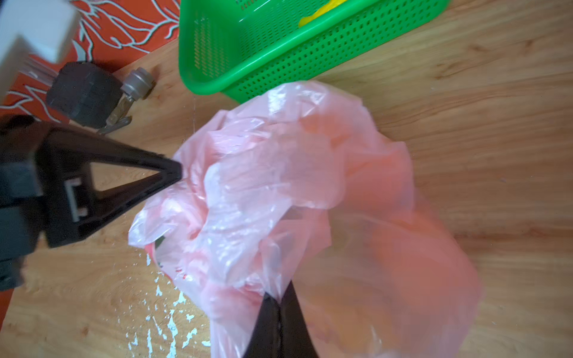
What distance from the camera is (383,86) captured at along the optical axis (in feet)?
0.825

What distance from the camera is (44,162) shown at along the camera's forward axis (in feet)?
0.364

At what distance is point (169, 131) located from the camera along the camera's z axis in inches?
16.07

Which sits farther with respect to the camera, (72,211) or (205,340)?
(205,340)

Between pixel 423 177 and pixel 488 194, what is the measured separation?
5.1 cm

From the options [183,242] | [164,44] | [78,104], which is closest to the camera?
[183,242]

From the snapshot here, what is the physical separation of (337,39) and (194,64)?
0.634 feet

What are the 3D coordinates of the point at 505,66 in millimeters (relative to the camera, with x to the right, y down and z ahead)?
(231, -102, 205)

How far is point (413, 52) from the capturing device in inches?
9.72

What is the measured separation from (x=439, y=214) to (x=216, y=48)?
378 mm

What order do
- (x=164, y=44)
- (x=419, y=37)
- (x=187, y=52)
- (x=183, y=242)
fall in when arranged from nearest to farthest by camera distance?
1. (x=183, y=242)
2. (x=419, y=37)
3. (x=187, y=52)
4. (x=164, y=44)

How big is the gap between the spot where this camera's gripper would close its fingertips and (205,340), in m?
0.243

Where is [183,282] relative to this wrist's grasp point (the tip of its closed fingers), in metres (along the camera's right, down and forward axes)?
(-0.072, 0.028, 0.059)

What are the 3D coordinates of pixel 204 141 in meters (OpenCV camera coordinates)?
(-0.066, -0.026, 0.176)

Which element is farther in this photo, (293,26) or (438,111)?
(293,26)

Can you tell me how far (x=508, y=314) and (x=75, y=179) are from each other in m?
0.328

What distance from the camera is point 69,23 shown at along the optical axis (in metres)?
0.102

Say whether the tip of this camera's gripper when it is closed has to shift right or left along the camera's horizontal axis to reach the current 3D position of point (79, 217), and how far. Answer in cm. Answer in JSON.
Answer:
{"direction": "left", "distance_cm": 13.0}

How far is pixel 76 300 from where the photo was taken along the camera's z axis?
0.386 meters

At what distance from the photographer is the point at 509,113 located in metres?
0.194

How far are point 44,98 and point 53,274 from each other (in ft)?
1.720

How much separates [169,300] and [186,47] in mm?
345

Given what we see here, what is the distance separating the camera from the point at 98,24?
1.641ft

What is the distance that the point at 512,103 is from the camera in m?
0.194

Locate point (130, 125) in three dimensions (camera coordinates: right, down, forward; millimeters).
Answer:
(-353, -105, 475)

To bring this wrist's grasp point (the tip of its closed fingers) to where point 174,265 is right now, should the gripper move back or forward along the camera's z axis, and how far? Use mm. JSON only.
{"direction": "forward", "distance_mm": 66}

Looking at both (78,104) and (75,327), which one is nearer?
(75,327)
